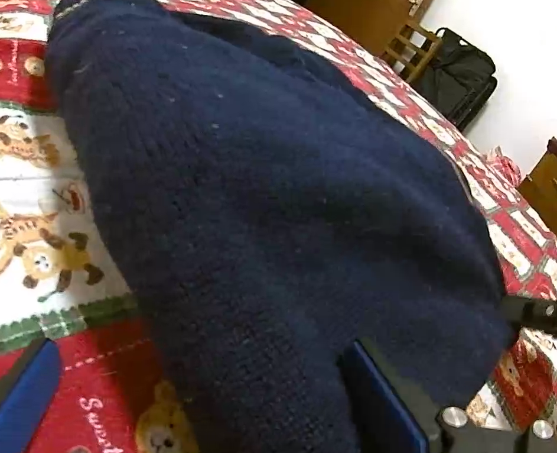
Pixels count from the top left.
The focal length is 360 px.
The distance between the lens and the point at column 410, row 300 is 14cm.
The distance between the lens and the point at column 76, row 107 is 12cm.
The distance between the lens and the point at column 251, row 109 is 13cm.
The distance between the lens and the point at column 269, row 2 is 78cm.
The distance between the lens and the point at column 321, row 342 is 10cm.
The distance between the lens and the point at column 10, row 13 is 23cm.
